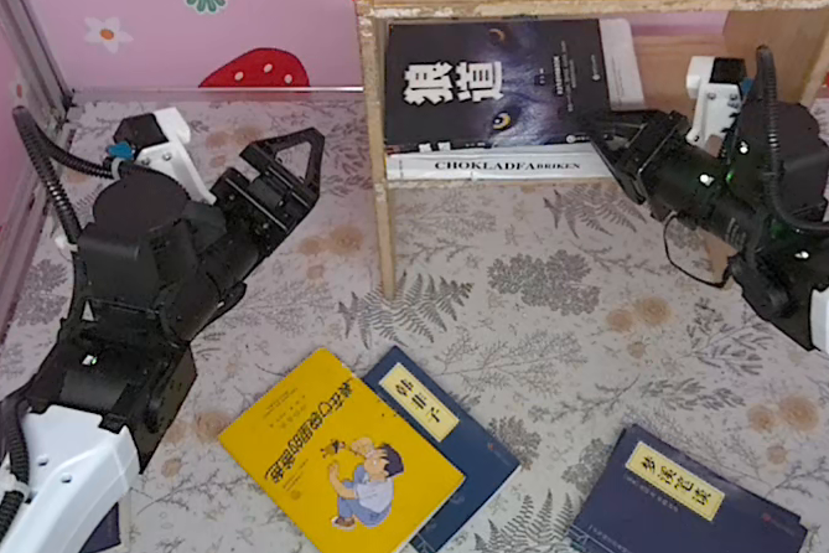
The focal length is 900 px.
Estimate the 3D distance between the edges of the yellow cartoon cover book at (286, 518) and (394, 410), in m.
0.145
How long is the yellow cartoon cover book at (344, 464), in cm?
20.7
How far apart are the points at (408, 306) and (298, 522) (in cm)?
27.1
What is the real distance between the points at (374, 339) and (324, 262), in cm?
12.4
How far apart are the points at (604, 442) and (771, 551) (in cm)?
18.1
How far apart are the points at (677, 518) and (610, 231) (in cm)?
35.3
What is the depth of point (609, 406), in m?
0.954
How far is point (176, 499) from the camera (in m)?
0.893
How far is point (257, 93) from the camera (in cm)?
127.2
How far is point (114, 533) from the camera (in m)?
0.846
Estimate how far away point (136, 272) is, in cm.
54.8
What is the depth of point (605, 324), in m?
1.020
